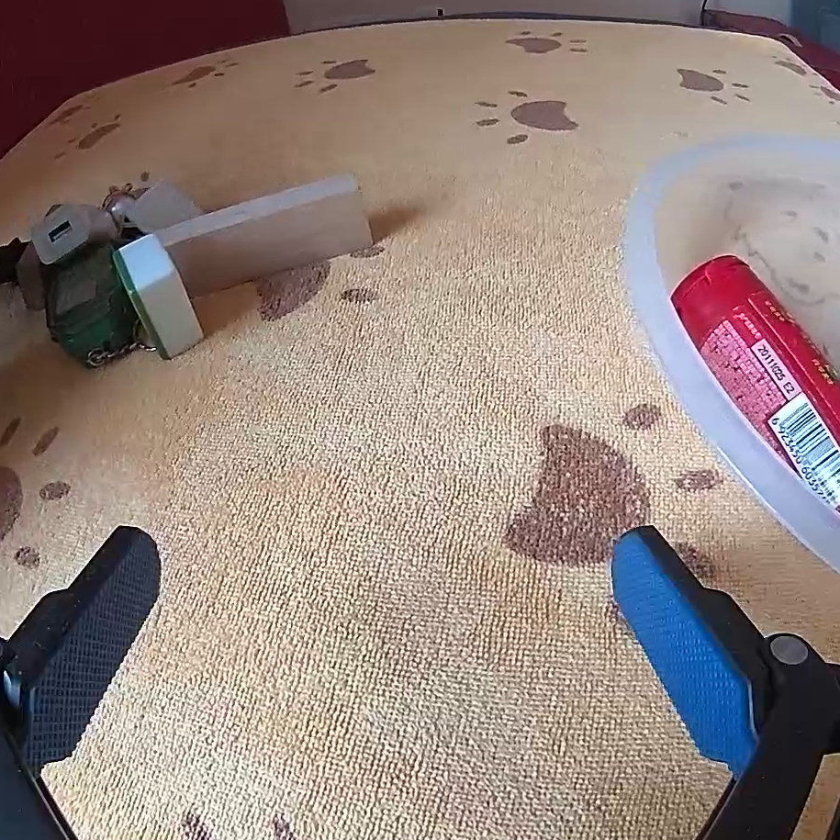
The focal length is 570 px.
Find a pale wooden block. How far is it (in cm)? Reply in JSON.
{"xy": [317, 220], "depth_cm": 21.9}
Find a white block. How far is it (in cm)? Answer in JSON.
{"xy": [148, 274], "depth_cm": 18.3}
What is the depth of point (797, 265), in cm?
19.2
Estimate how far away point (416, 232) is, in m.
0.236
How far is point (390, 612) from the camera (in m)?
0.136
